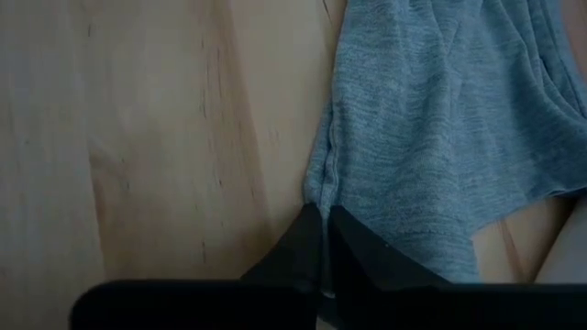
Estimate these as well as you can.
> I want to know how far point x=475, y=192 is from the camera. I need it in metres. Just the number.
0.139
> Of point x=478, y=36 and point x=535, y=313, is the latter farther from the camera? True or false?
false
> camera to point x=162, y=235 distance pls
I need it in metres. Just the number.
0.089
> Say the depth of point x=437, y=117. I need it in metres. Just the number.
0.123
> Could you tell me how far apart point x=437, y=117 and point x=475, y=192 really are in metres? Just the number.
0.045
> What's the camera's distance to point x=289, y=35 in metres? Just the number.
0.118
